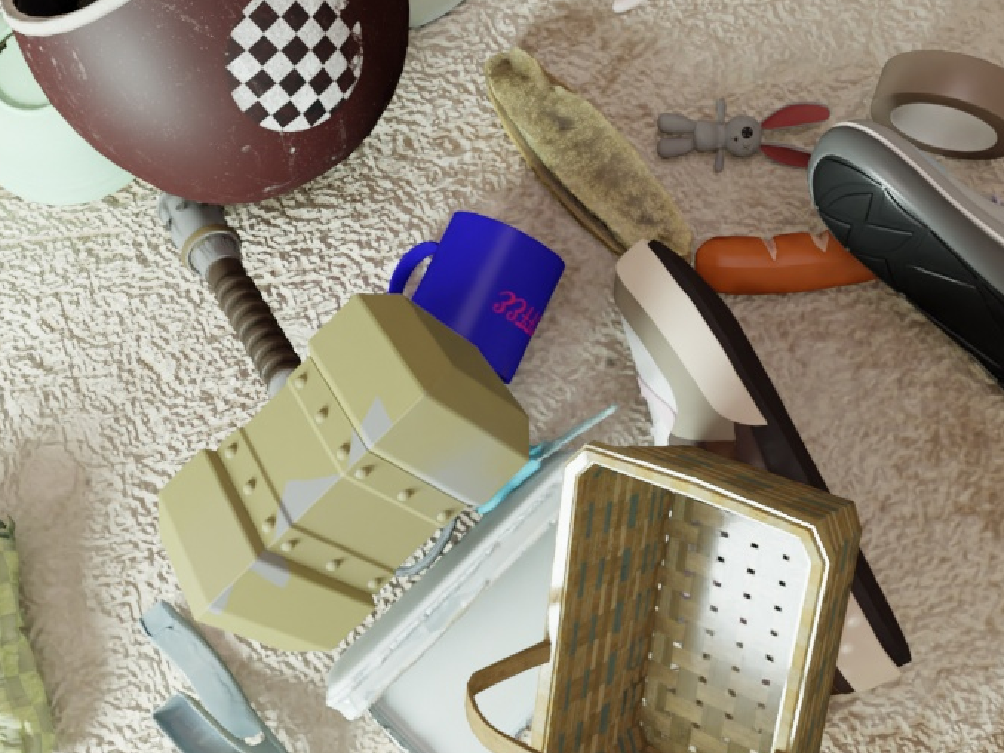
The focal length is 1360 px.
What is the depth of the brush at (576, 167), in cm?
90.0
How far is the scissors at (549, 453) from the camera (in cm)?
82.3
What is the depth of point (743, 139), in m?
0.89
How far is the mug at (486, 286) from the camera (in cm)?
87.6
